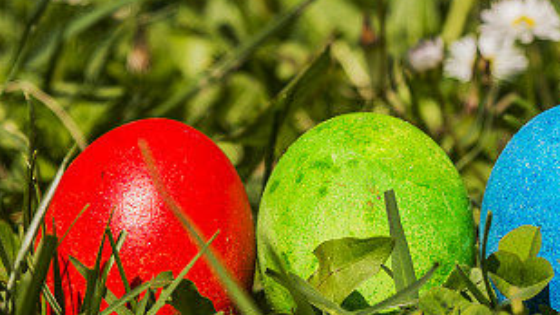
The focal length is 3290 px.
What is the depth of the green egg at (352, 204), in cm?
66.9
